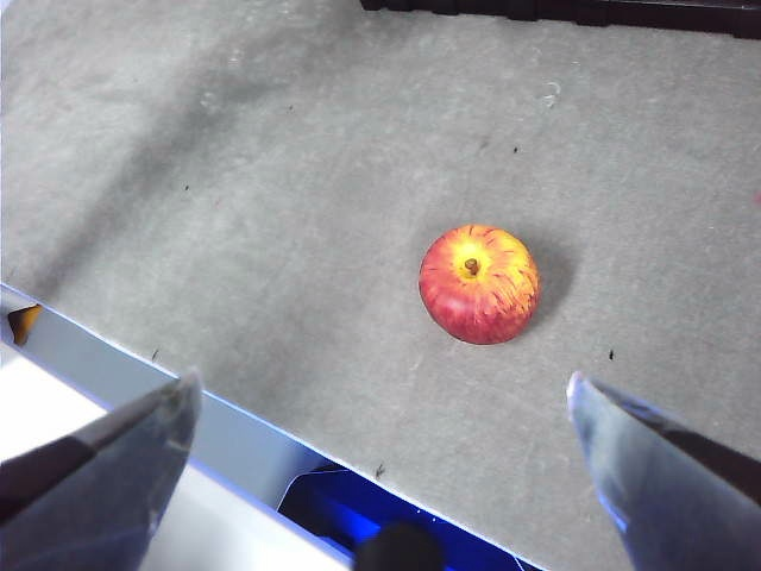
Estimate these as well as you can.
Q1. Does the apple lie closer than 0.09 m to the tips of the claw?
A1. no

